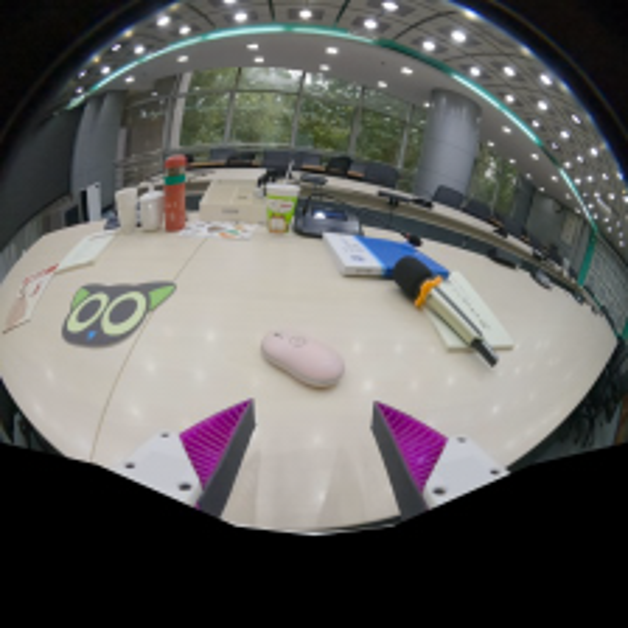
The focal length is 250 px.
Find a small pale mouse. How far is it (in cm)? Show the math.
Location: (309, 360)
Edge pixels: (264, 338), (339, 376)
Size in the image = √((339 - 264)² + (376 - 338)²) = 84 px
True size ≈ 9.9 cm
Depth = focal length × true size / size in the image = 250 × 9.9 / 84 = 29.5 cm
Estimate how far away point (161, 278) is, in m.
0.394
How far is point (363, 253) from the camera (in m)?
0.546
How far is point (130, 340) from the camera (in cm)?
26.7
